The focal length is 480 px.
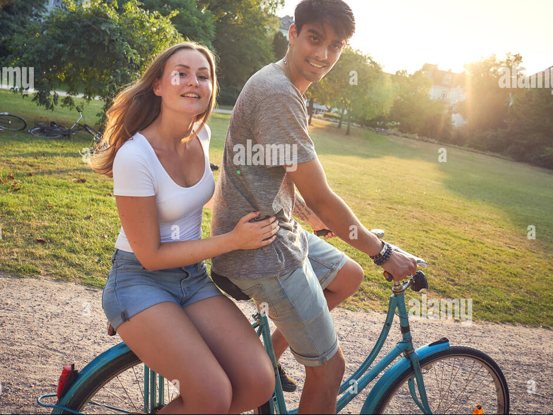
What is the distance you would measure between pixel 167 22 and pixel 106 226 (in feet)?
33.6

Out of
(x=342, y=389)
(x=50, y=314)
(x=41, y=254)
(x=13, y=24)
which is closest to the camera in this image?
(x=342, y=389)

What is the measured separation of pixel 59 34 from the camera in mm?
13170

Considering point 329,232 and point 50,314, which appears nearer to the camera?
point 329,232

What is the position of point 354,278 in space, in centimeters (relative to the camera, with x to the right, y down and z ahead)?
(44, 40, 274)

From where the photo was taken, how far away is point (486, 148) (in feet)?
170

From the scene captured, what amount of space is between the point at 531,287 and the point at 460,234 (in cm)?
306

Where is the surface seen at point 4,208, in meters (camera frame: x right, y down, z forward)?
(-4.07, 0.01, 7.03)

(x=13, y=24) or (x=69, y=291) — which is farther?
(x=13, y=24)

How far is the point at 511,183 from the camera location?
2481 centimetres

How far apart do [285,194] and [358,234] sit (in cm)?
41

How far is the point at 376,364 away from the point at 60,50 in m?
13.6

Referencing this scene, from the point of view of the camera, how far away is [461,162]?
33.0 meters

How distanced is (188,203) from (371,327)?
345 centimetres

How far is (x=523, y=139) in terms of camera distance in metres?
48.5

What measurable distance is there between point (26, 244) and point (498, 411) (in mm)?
5325

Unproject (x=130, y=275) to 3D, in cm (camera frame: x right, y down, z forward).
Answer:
(-66, 31, 216)

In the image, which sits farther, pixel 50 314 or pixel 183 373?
pixel 50 314

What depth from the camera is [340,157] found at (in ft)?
75.9

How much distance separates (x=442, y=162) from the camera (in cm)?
3064

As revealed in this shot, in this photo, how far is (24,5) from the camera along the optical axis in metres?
36.1

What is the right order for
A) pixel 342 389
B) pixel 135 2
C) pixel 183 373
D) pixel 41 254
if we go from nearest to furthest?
pixel 183 373
pixel 342 389
pixel 41 254
pixel 135 2

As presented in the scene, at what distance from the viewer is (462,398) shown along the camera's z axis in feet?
8.90
